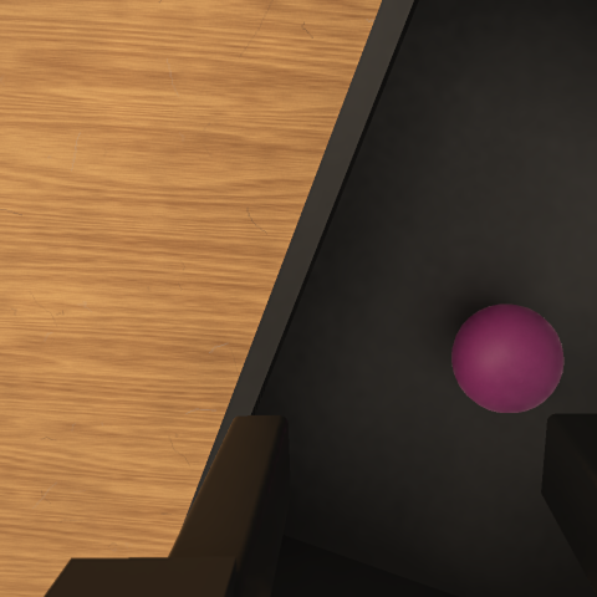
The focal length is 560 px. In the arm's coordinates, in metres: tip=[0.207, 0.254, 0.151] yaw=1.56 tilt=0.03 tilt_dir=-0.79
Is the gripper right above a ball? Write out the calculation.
Ball: at (508, 358)
Where the gripper would land: (395, 313)
Offset right in the image ≈ 0.038 m
Offset up in the image ≈ -0.004 m
Image right, in the arm's axes = (cos(yaw), sin(yaw)) = (cos(1.56), sin(1.56)) = (0.011, 1.000)
Image up, in the arm's axes = (-sin(yaw), cos(yaw)) = (-1.000, 0.011)
Move = offset right × image right + offset up × image up = 0.038 × (0.011, 1.000) + (-0.004) × (-1.000, 0.011) = (0.004, 0.038) m
Target = tip + move = (0.207, 0.254) + (0.004, 0.038) = (0.211, 0.292) m
Distance to move = √(0.004² + 0.038²) = 0.038 m
Lined up (within 0.02 m)? 0.038 ≥ 0.02, so no
